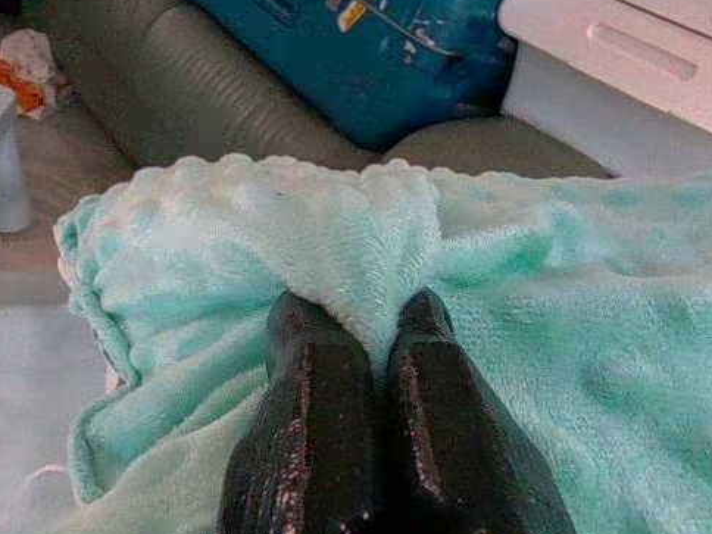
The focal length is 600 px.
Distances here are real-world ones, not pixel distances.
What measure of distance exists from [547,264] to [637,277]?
0.063 ft

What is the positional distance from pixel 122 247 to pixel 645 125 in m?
0.76

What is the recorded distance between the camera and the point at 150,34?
1.03 m

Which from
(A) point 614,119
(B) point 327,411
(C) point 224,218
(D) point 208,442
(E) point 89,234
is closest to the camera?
(B) point 327,411

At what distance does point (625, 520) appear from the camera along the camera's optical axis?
9.2 centimetres

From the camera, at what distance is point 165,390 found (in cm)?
11.6

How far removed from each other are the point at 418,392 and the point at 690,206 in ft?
0.45

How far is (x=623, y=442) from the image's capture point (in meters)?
0.10

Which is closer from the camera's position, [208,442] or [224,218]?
[208,442]

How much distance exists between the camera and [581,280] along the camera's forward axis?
115mm

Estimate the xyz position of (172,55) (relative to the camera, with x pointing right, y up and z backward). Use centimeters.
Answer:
(-31.1, 36.0, -99.7)

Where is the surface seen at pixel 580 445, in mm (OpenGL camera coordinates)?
(36, -28, -97)

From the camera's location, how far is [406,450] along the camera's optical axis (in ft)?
0.21

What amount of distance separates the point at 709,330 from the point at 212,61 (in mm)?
967

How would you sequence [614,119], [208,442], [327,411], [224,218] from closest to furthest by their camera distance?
[327,411] → [208,442] → [224,218] → [614,119]

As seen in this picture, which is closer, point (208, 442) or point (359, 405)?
point (359, 405)

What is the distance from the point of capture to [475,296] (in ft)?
0.35

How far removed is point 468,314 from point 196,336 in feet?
0.18

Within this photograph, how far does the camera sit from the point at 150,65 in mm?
1031

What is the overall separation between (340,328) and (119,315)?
3.16 inches

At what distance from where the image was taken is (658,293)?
0.369 feet

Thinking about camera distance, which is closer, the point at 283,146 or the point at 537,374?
the point at 537,374

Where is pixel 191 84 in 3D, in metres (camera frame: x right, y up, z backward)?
(-0.272, 0.302, -0.974)
